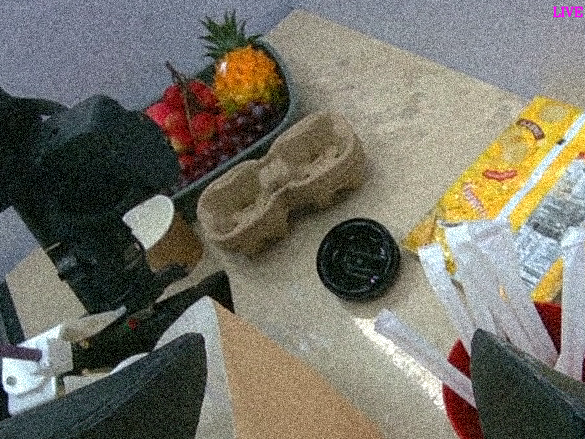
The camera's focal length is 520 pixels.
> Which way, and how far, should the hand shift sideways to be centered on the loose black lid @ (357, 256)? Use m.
0.019 meters to the right
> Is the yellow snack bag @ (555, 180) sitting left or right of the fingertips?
Right
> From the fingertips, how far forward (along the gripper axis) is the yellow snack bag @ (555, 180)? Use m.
0.316 meters
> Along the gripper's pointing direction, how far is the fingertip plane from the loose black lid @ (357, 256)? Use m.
0.301 meters
